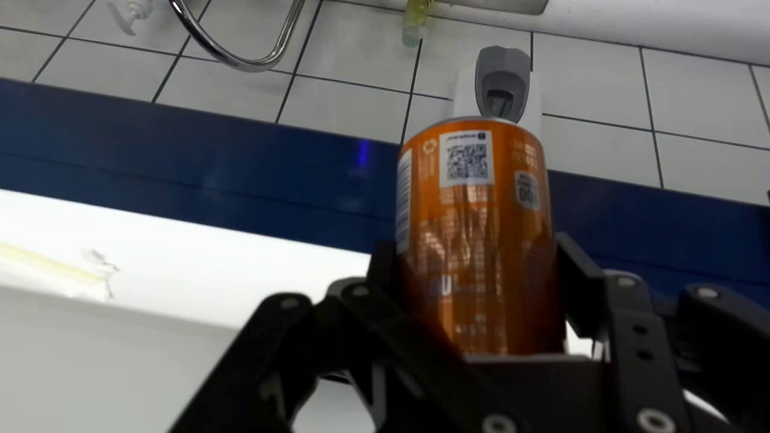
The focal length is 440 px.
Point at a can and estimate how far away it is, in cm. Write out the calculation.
Location: (474, 222)
Edges: (395, 235), (553, 235)
Apparent size = 553 - 395 = 158 px
Real size ≈ 5.2 cm
Distance from the camera = focal length * real size / apparent size = 440 * 5.2 / 158 = 14.5 cm
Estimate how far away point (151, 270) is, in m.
0.318
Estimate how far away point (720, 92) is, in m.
0.785
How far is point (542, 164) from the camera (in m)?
0.158
